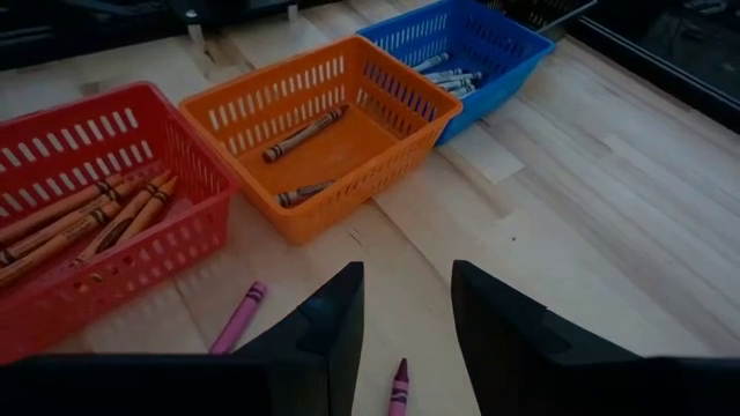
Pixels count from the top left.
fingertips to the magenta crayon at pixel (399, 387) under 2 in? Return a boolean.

false

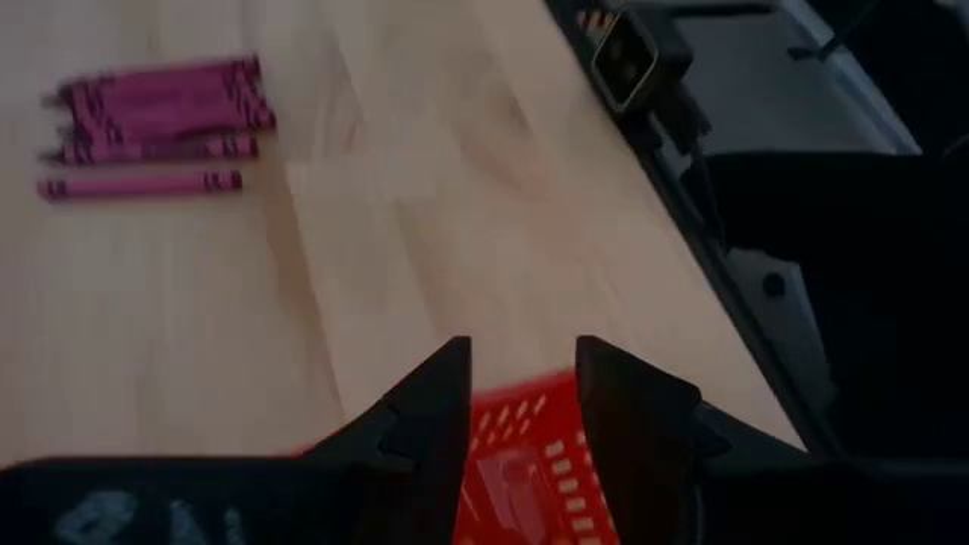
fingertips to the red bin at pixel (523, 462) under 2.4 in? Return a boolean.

false

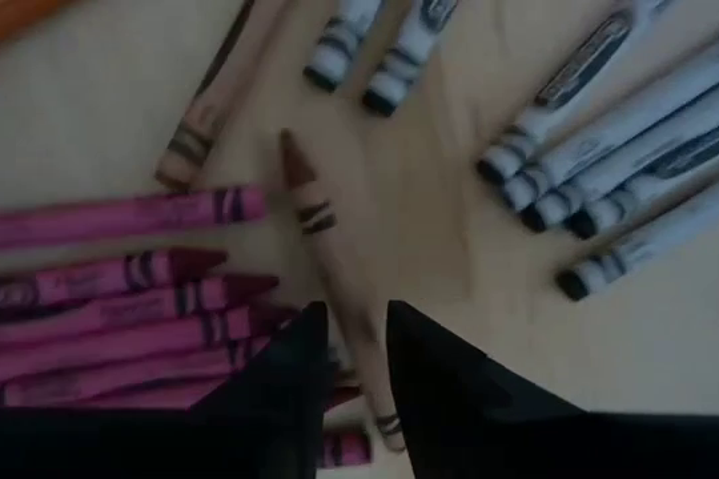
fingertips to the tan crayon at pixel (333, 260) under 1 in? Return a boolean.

true

